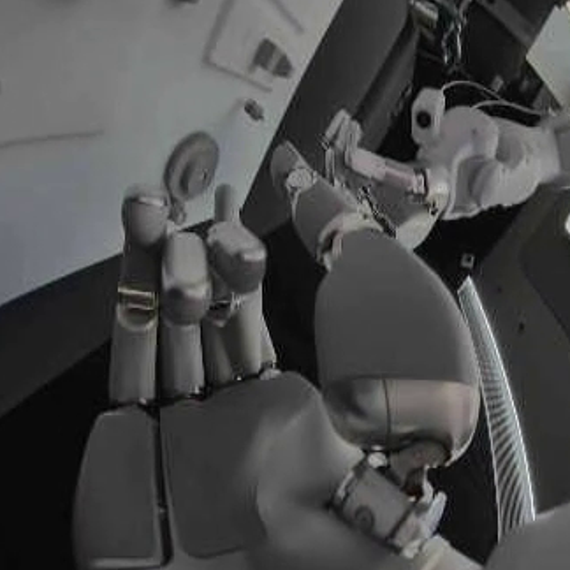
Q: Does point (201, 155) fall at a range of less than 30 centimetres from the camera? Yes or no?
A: Yes.
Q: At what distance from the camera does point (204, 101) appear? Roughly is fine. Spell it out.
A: Seventeen centimetres.
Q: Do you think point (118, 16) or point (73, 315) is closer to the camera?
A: Point (118, 16).
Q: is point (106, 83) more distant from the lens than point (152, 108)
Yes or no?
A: No.
